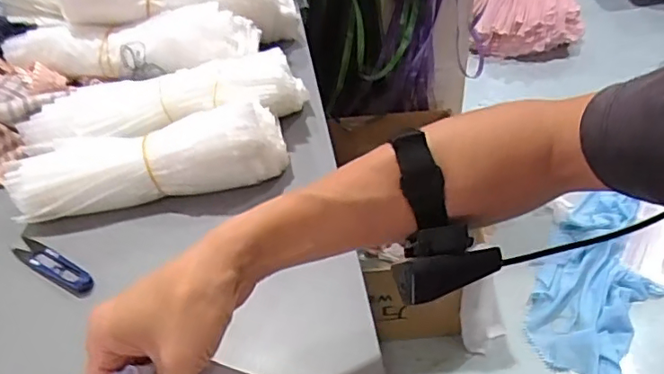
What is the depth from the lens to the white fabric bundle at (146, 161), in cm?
53.7
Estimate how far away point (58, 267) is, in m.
0.50
